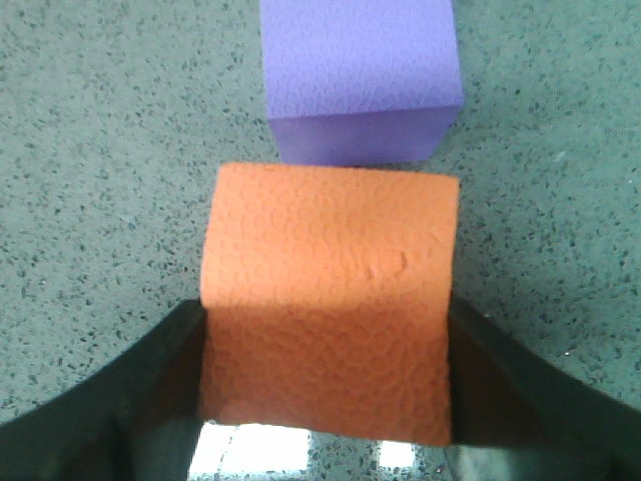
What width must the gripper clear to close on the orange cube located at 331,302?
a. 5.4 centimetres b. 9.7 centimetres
a
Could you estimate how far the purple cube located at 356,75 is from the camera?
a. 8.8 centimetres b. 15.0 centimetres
b
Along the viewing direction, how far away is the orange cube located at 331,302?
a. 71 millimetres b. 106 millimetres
b
